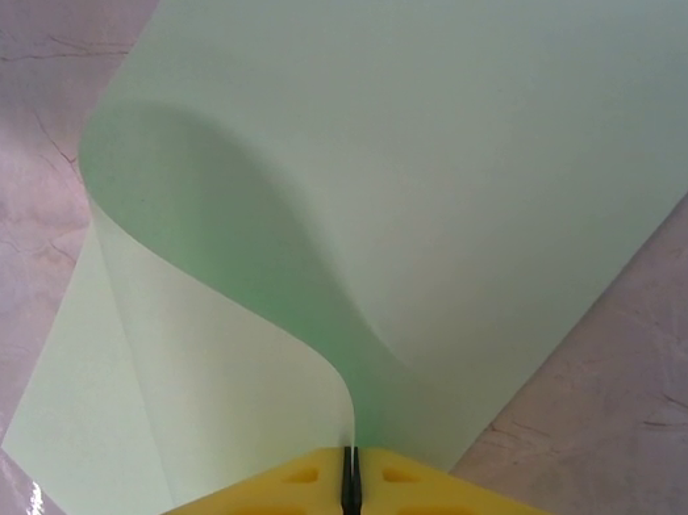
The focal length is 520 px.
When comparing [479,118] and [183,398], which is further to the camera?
[183,398]

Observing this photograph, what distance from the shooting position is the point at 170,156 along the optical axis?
10.7 centimetres

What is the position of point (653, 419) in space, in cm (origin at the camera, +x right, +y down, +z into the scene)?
(4.6, 2.4, 7.6)

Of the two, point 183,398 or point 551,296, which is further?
point 183,398

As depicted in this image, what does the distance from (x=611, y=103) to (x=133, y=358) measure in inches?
4.35

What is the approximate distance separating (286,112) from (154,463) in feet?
0.30

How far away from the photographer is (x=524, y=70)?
76 millimetres

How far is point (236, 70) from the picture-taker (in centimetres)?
9.7

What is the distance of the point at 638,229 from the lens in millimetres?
73

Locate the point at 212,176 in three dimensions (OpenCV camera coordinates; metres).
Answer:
(-0.026, -0.016, 0.103)

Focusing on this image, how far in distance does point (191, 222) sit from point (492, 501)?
0.251 feet

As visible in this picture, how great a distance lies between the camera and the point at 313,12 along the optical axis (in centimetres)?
8.9

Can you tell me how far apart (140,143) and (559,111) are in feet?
0.27

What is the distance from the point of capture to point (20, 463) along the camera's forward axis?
0.493ft

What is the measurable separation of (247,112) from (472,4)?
0.141 feet

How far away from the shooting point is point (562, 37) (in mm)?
73

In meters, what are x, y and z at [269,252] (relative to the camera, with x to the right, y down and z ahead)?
(-0.015, -0.001, 0.101)

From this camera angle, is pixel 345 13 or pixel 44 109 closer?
pixel 345 13

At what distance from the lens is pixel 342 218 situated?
0.304ft

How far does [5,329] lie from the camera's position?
0.464 ft

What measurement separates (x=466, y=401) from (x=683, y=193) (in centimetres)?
4.5

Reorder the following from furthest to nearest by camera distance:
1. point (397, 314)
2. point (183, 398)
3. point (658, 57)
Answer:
point (183, 398) → point (397, 314) → point (658, 57)

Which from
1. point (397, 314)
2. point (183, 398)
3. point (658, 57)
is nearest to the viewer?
point (658, 57)
